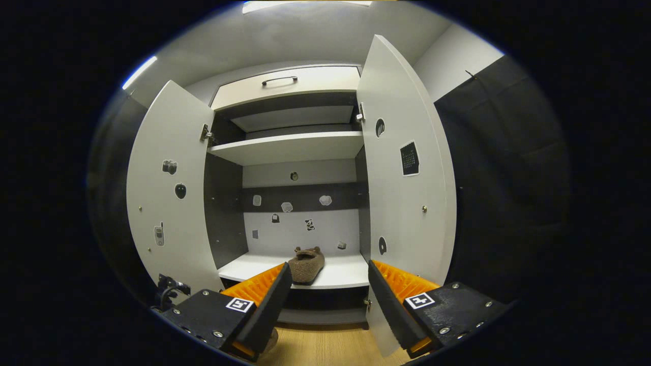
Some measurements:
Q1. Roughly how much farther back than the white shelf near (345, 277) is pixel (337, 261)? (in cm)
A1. Something like 13.6 cm.

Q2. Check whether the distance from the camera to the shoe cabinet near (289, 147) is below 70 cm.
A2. yes

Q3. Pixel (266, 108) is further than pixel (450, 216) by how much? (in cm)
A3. By about 36.6 cm.

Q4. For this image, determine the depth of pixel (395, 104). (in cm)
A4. Roughly 19.5 cm from the viewpoint.

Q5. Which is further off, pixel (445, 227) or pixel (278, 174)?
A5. Pixel (278, 174) lies farther out.

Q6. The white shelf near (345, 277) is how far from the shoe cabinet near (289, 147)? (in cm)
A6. ~48.3 cm

